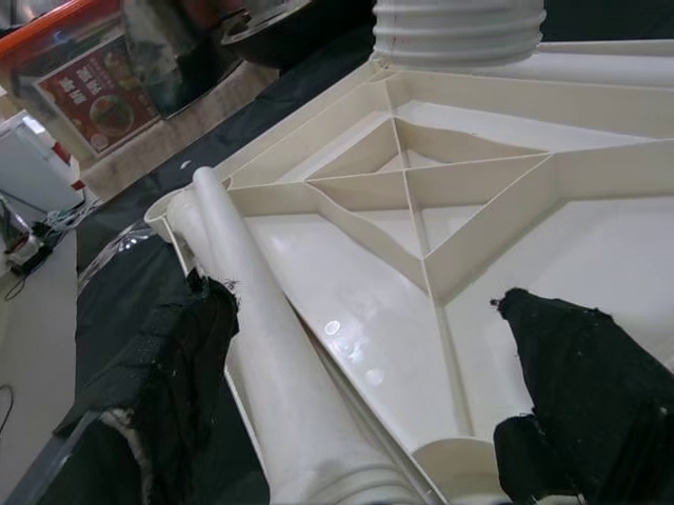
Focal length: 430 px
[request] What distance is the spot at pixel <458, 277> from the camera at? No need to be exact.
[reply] 9 inches
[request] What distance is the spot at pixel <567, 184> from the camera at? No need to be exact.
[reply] 10 inches
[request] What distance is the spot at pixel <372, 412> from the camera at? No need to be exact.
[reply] 7 inches
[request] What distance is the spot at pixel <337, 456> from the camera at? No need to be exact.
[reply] 5 inches
